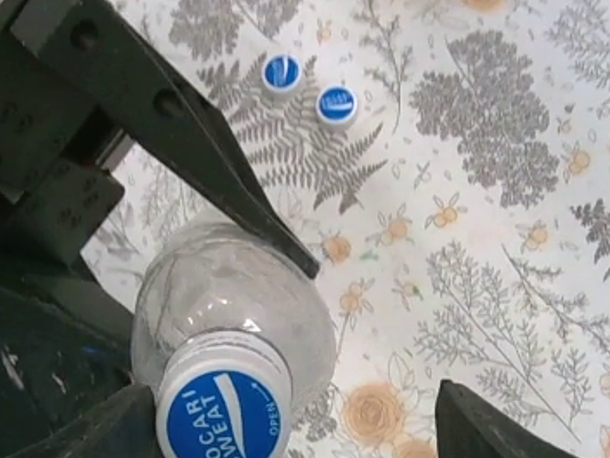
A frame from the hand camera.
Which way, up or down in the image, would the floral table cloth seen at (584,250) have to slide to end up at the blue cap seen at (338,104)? up
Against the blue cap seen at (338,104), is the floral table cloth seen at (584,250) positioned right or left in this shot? right
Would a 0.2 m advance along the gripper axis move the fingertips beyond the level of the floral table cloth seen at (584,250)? no
